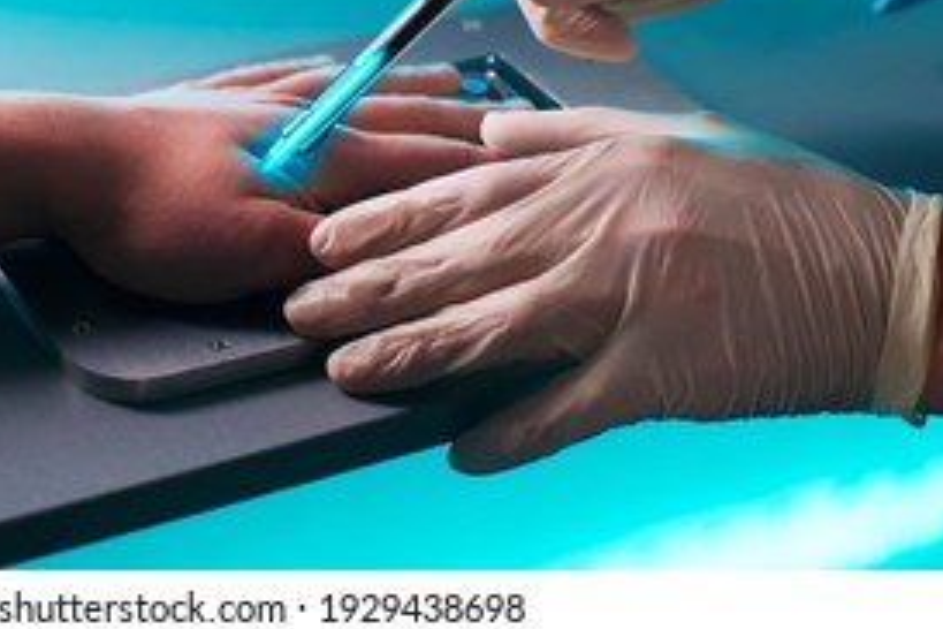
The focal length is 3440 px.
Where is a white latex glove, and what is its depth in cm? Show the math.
Location: (633, 278)
Edge pixels: (288, 305), (930, 278)
Span in the image = sqrt((930 - 288)^2 + (305 - 278)^2) = 643 px
True span: about 19.1 cm
Depth = focal length * true span / span in the image = 3440 * 19.1 / 643 = 102.2 cm
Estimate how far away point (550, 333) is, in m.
0.997
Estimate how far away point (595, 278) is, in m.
1.004
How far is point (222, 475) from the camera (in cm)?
94.9
